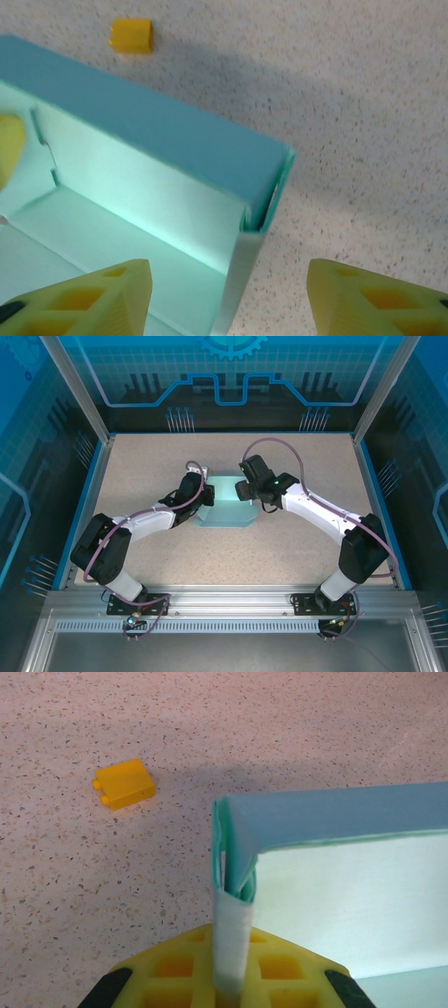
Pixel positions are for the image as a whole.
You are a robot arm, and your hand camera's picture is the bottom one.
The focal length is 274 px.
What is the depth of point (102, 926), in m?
0.184
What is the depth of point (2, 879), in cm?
18.2
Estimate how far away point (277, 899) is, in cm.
9.2
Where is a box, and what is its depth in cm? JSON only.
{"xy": [336, 882], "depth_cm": 9.3}
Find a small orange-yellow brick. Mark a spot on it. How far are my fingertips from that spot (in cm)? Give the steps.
Where the fingertips would meet: at (227, 939), depth ≈ 9.3 cm
Small orange-yellow brick: at (124, 783), depth ≈ 21.9 cm
Forward = object depth - fingertip depth = 21.9 - 9.3 = 12.6 cm
Right of the fingertips ≈ -8.1 cm
Down from the fingertips ≈ -7.9 cm
Total distance = sqrt(forward^2 + right^2 + down^2) = sqrt(12.6^2 + (-8.1)^2 + (-7.9)^2) = 16.9 cm
